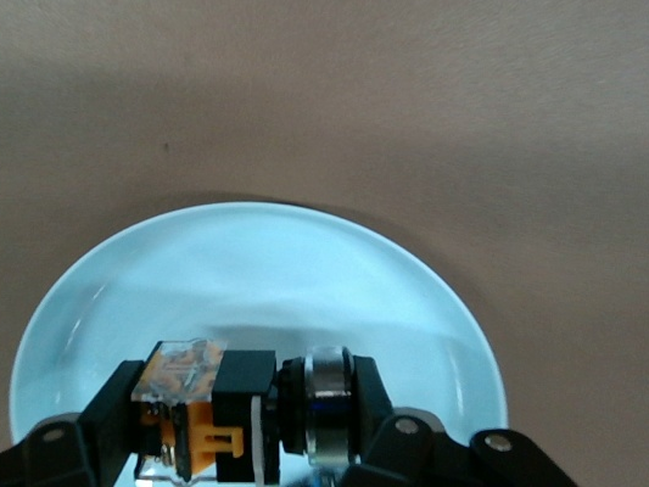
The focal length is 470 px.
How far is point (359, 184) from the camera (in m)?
0.170
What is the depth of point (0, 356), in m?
0.197
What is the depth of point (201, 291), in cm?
18.1
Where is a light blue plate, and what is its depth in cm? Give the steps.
Pixel: (289, 279)
Edge pixels: (31, 320), (477, 323)
Apparent span = sqrt((477 - 31)^2 + (323 - 320)^2) = 446 px
Real span: about 15.7 cm
Depth = focal length * real span / apparent span = 470 * 15.7 / 446 = 16.5 cm
